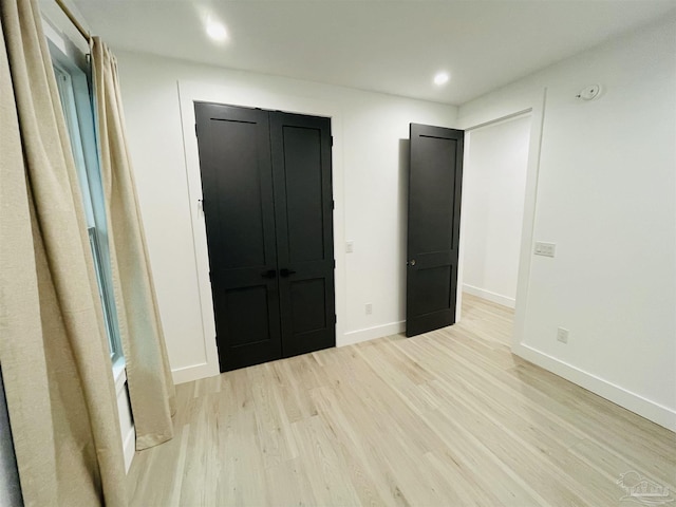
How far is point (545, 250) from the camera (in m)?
2.191
